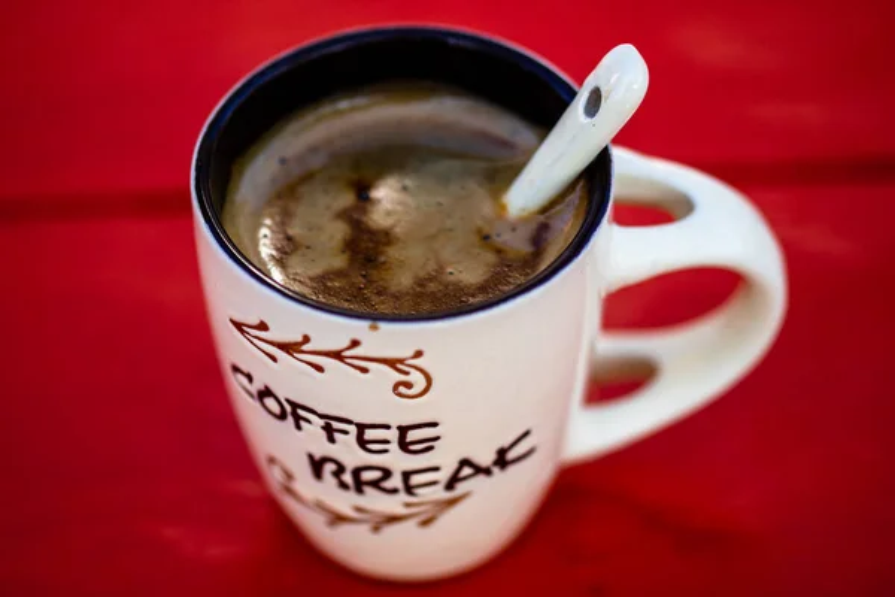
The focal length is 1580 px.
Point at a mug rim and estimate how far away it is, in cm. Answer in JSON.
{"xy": [358, 41], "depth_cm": 33.9}
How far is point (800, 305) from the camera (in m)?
0.417
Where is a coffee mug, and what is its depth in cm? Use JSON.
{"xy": [475, 372], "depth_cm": 29.8}
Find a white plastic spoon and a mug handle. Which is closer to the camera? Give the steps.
White plastic spoon: at (581, 130), depth ≈ 30.2 cm
Mug handle: at (698, 339), depth ≈ 36.6 cm
Compare the depths: 30.2 < 36.6
Answer: white plastic spoon
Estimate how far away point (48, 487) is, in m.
0.377
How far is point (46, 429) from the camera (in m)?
0.387
